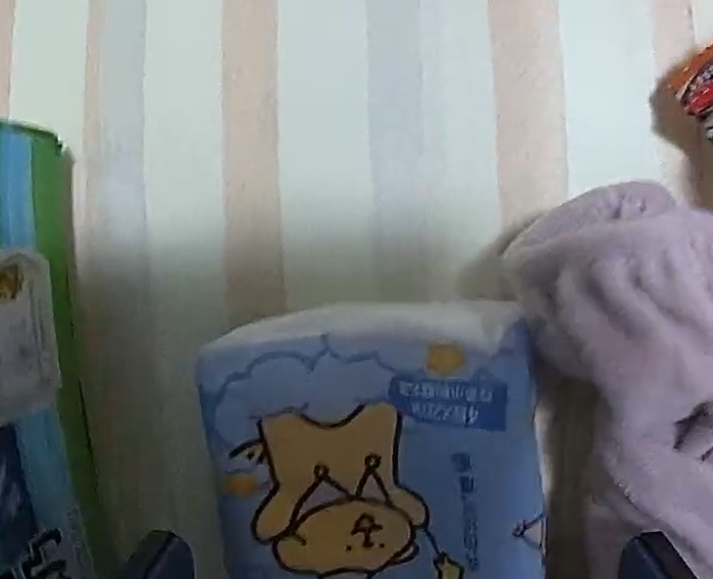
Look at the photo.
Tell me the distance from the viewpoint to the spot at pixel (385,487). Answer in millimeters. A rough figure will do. Maybe 94 millimetres.
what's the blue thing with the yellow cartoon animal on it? It looks like a soft plastic-wrapped pack, probably tissues, with the cartoon printed upside down from this view.
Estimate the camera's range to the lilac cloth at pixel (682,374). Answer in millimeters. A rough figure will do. 85 millimetres, roughly.
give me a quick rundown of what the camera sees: A few items sit on or against a surface with pastel stripes. There's a soft packet with a printed character in the middle, a fuzzy pale purple fabric item on the right and a blue and green package at the left edge. A bit of something orange and red shows at the upper right, and dark gripper tips are at the bottom.
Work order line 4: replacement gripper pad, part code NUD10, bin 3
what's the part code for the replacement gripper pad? The part code is NUD10.
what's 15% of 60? 15% of 60 is 9.
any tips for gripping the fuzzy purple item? Pinch a good fold of the fabric and lift slowly, since it's soft and will sag or change shape.
